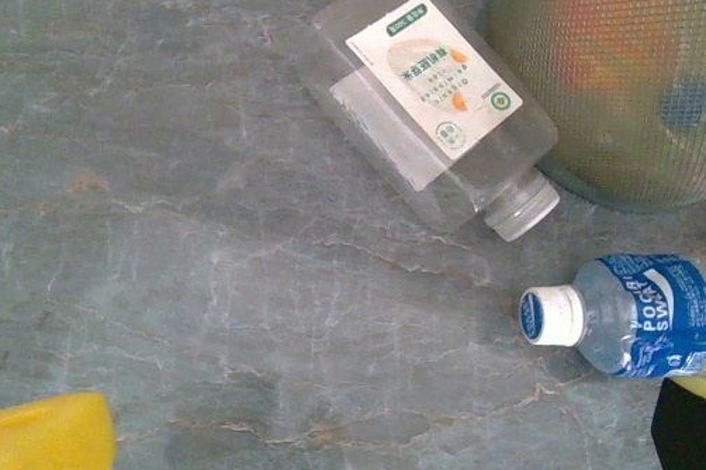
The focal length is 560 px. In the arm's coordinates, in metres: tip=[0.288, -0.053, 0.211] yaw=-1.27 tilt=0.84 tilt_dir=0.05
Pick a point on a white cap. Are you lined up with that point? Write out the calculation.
White cap: at (552, 313)
Spot straight below the gripper: (280, 407)
Gap right in the picture ≈ 0.130 m
Gap up in the picture ≈ 0.044 m
Picture right, in the arm's axes = (cos(yaw), sin(yaw)) = (cos(-1.27), sin(-1.27)) = (0.296, -0.955)
Picture up, in the arm's axes = (-sin(yaw), cos(yaw)) = (0.955, 0.296)
Move = gap right · picture right + gap up · picture up = 0.130 · (0.296, -0.955) + 0.044 · (0.955, 0.296) = (0.080, -0.111) m
Target = tip + move = (0.288, -0.053) + (0.080, -0.111) = (0.368, -0.164) m
Distance to move = √(0.080² + (-0.111)²) = 0.137 m
Lined up (within 0.02 m)? 0.137 ≥ 0.02, so no
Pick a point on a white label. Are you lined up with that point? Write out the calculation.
White label: at (414, 49)
Spot straight below the gripper: (280, 407)
Gap right in the picture ≈ 0.059 m
Gap up in the picture ≈ 0.184 m
Picture right, in the arm's axes = (cos(yaw), sin(yaw)) = (cos(-1.27), sin(-1.27)) = (0.296, -0.955)
Picture up, in the arm's axes = (-sin(yaw), cos(yaw)) = (0.955, 0.296)
Move = gap right · picture right + gap up · picture up = 0.059 · (0.296, -0.955) + 0.184 · (0.955, 0.296) = (0.193, -0.002) m
Target = tip + move = (0.288, -0.053) + (0.193, -0.002) = (0.481, -0.055) m
Distance to move = √(0.193² + (-0.002)²) = 0.193 m
Lined up (within 0.02 m)? 0.193 ≥ 0.02, so no
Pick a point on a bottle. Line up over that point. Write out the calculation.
Bottle: at (414, 87)
Spot straight below the gripper: (280, 407)
Gap right in the picture ≈ 0.059 m
Gap up in the picture ≈ 0.160 m
Picture right, in the arm's axes = (cos(yaw), sin(yaw)) = (cos(-1.27), sin(-1.27)) = (0.296, -0.955)
Picture up, in the arm's axes = (-sin(yaw), cos(yaw)) = (0.955, 0.296)
Move = gap right · picture right + gap up · picture up = 0.059 · (0.296, -0.955) + 0.160 · (0.955, 0.296) = (0.170, -0.009) m
Target = tip + move = (0.288, -0.053) + (0.170, -0.009) = (0.458, -0.062) m
Distance to move = √(0.170² + (-0.009)²) = 0.170 m
Lined up to begin with (within 0.02 m)? 0.170 ≥ 0.02, so no
